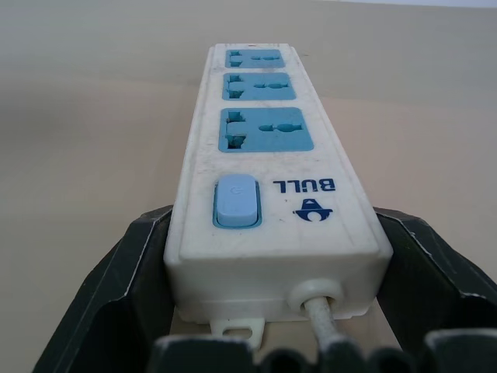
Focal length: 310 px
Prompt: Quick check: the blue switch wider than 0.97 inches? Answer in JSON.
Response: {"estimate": false}

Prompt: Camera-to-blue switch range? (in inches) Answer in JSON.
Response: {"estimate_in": 3}

